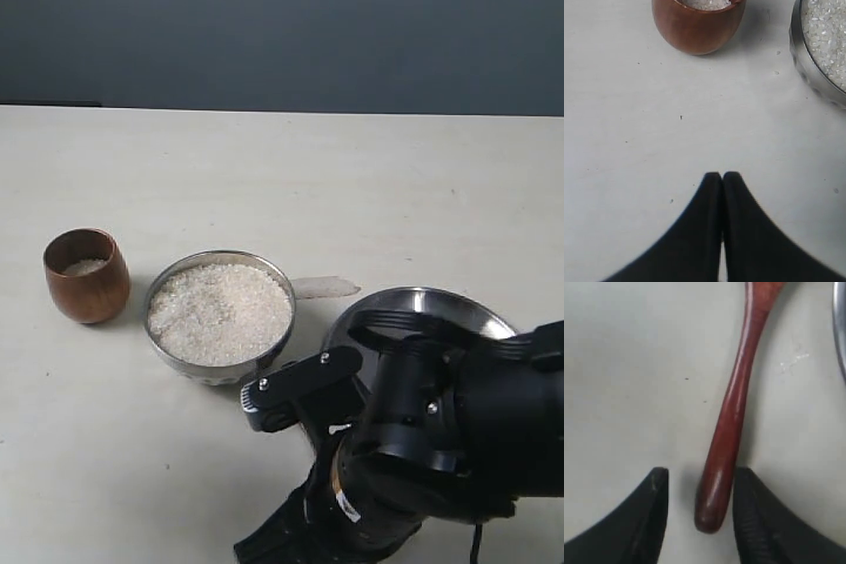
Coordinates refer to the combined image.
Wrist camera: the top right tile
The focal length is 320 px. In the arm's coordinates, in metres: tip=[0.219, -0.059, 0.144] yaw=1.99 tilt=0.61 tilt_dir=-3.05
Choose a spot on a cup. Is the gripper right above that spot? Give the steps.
Cup: at (699, 16)
Going straight down, the gripper lands at: (679, 188)
Gap right in the image ≈ 0.004 m
Gap up in the image ≈ 0.119 m
Image right, in the arm's axes = (cos(yaw), sin(yaw)) = (cos(1.99), sin(1.99)) = (-0.407, 0.913)
Image up, in the arm's axes = (-sin(yaw), cos(yaw)) = (-0.913, -0.407)
Move = gap right × image right + gap up × image up = 0.004 × (-0.407, 0.913) + 0.119 × (-0.913, -0.407) = (-0.110, -0.045) m
Goal = tip + move = (0.219, -0.059) + (-0.110, -0.045) = (0.109, -0.104) m
Distance to move = √((-0.110)² + (-0.045)²) = 0.119 m
Lined up (within 0.02 m)? 0.119 ≥ 0.02, so no
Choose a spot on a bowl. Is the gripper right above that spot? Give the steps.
Bowl: at (804, 67)
Going straight down, the gripper lands at: (679, 188)
Gap right in the image ≈ 0.093 m
Gap up in the image ≈ 0.096 m
Image right, in the arm's axes = (cos(yaw), sin(yaw)) = (cos(1.99), sin(1.99)) = (-0.407, 0.913)
Image up, in the arm's axes = (-sin(yaw), cos(yaw)) = (-0.913, -0.407)
Move = gap right × image right + gap up × image up = 0.093 × (-0.407, 0.913) + 0.096 × (-0.913, -0.407) = (-0.125, 0.046) m
Goal = tip + move = (0.219, -0.059) + (-0.125, 0.046) = (0.094, -0.013) m
Distance to move = √((-0.125)² + 0.046²) = 0.133 m
Lined up (within 0.02 m)? 0.133 ≥ 0.02, so no
